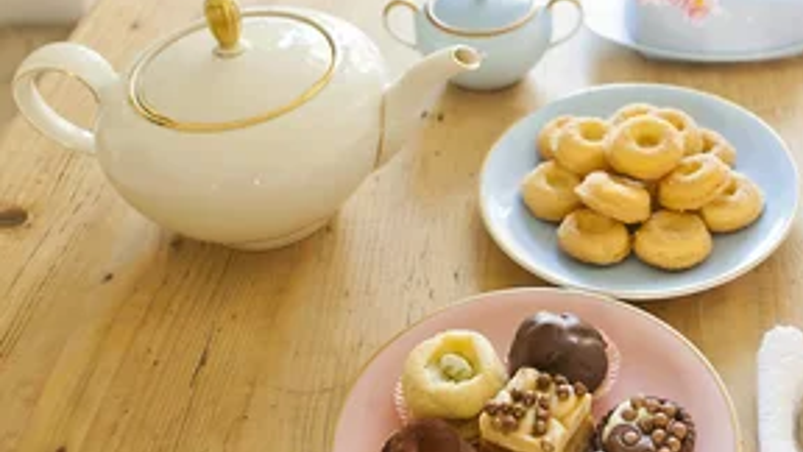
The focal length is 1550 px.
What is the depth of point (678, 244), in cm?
86.3
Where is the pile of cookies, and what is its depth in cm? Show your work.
Position in the image: (639, 188)
Endpoints: (528, 174), (762, 202)
Size in the image = sqrt((762 - 528)^2 + (202 - 174)^2) = 236 px
Actual size ≈ 13.5 cm
Distance from the camera = focal length * actual size / size in the image = 1550 * 13.5 / 236 = 88.7 cm
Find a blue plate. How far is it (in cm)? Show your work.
Position in the image: (634, 272)
Endpoints: (480, 205), (796, 188)
Size in the image = sqrt((796 - 480)^2 + (205 - 188)^2) = 316 px
Actual size ≈ 18.3 cm
Distance from the camera = focal length * actual size / size in the image = 1550 * 18.3 / 316 = 89.8 cm
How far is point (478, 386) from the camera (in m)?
0.760
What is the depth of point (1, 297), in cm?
86.8
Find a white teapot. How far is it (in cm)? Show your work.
Position in the image: (243, 121)
Endpoints: (37, 126), (478, 65)
Size in the image = sqrt((478 - 37)^2 + (126 - 65)^2) = 445 px
Actual size ≈ 24.2 cm
Distance from the camera = focal length * actual size / size in the image = 1550 * 24.2 / 445 = 84.3 cm
